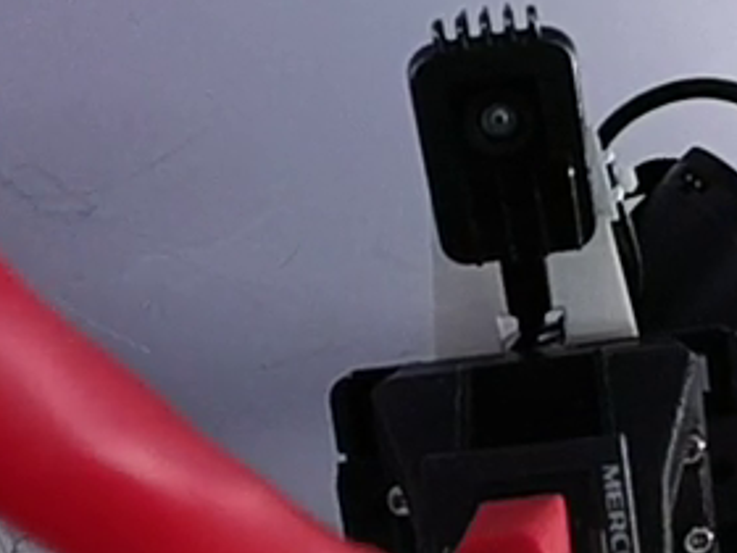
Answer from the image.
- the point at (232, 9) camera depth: 24.4 inches
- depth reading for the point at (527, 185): 7.5 inches
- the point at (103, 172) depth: 25.6 inches
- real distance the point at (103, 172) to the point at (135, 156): 1.1 inches
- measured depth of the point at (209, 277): 26.2 inches
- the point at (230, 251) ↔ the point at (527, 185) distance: 19.2 inches
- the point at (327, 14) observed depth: 24.4 inches
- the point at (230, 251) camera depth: 26.0 inches
